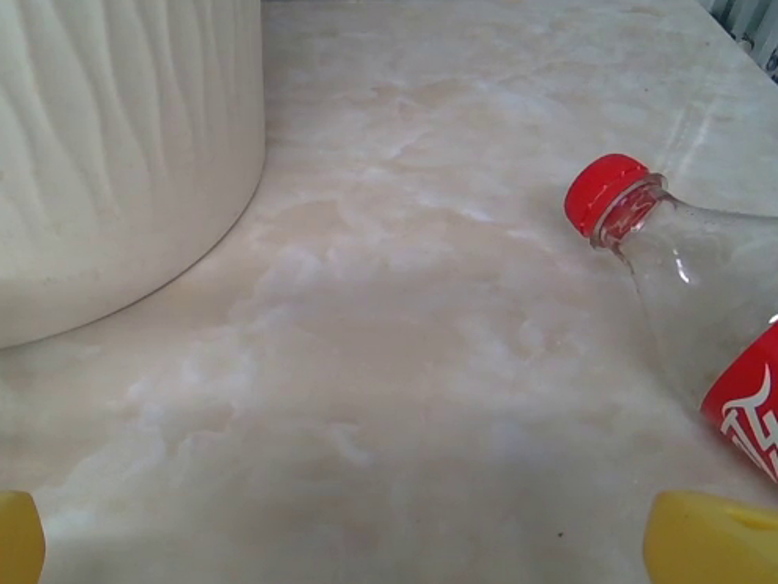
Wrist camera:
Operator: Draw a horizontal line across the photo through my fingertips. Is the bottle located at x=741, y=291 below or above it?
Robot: Above.
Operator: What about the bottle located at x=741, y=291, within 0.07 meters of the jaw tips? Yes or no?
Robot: No.
